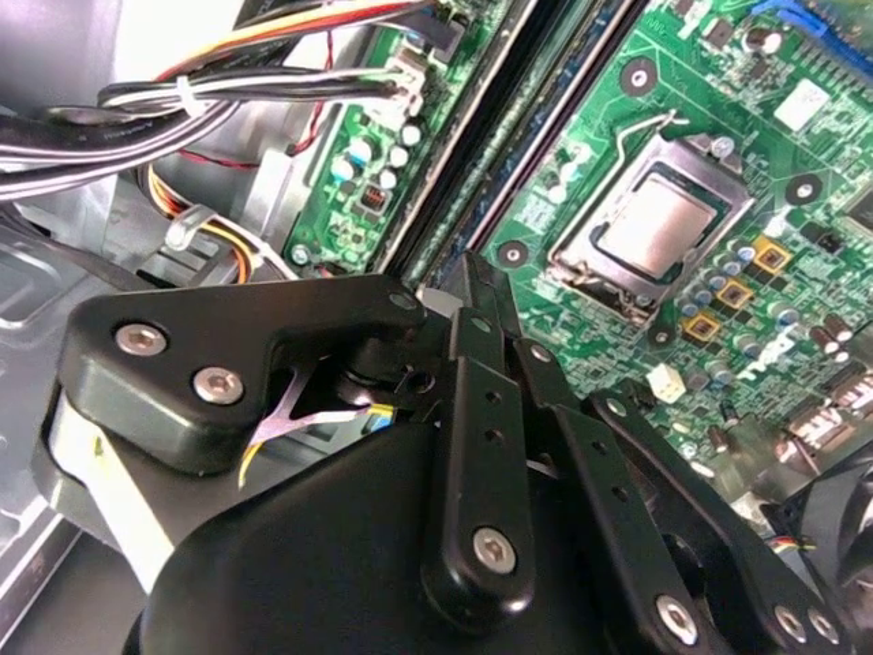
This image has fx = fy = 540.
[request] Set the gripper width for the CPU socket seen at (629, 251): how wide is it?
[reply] Side to side, the width of the CPU socket seen at (629, 251) is about 7 cm.
